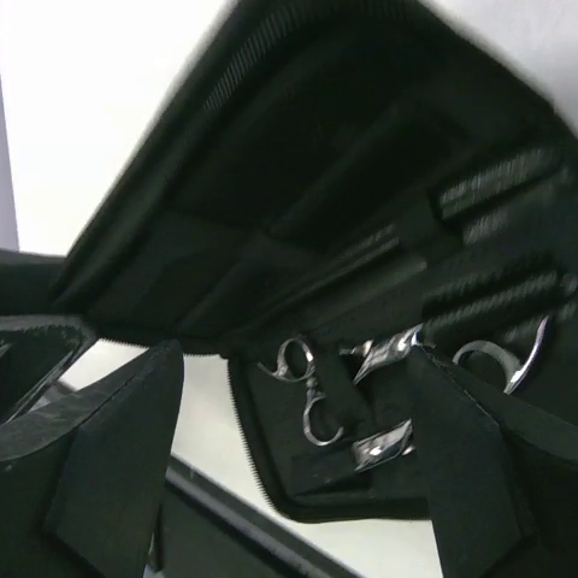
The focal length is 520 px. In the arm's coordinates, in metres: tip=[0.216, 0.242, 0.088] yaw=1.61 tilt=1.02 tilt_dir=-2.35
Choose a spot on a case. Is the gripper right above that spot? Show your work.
Case: at (363, 193)
Spot straight below the gripper: (443, 310)
Error right in the picture ≈ -0.020 m
Error up in the picture ≈ 0.044 m
Picture right, in the arm's axes = (cos(yaw), sin(yaw)) = (cos(1.61), sin(1.61)) = (-0.039, 0.999)
Picture up, in the arm's axes = (-sin(yaw), cos(yaw)) = (-0.999, -0.039)
Move = error right · picture right + error up · picture up = -0.020 · (-0.039, 0.999) + 0.044 · (-0.999, -0.039) = (-0.043, -0.022) m
Goal = tip + move = (0.216, 0.242) + (-0.043, -0.022) = (0.173, 0.220) m
Length of the move = √((-0.043)² + (-0.022)²) = 0.048 m
Lined up (within 0.02 m)? 0.048 ≥ 0.02, so no
